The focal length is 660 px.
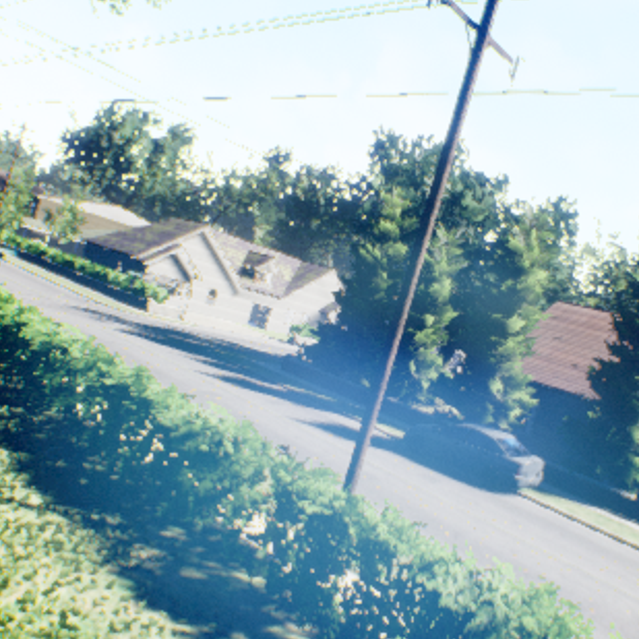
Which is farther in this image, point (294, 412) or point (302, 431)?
point (294, 412)

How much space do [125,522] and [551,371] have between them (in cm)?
2269

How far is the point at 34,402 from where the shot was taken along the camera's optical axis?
16546 mm

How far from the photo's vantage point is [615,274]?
186ft

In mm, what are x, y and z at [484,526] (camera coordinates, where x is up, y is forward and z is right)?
(-5089, 15612, 4105)

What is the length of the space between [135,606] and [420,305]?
2374 cm

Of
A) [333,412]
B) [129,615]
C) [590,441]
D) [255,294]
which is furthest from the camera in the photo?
[255,294]

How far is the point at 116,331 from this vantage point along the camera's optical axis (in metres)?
33.4

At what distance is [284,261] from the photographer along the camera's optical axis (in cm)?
7171

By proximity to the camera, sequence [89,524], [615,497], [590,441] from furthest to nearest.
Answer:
[590,441] > [615,497] > [89,524]

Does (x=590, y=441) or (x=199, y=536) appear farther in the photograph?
(x=590, y=441)

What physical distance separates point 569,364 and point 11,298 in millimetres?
21985

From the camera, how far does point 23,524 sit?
9.75 m

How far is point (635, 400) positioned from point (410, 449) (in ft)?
27.3

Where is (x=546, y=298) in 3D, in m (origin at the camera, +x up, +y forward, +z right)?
(1.18, 37.59, 13.59)

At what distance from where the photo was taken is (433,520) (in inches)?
593

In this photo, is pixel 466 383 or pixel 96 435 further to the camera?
pixel 466 383

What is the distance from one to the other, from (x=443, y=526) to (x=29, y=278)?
42.3 m

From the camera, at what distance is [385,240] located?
34.0 metres

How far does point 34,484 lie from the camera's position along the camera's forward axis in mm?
11446

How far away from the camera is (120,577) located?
892 cm

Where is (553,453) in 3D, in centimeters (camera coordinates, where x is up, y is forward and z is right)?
(-591, 2746, 1027)

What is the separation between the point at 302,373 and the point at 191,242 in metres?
29.0
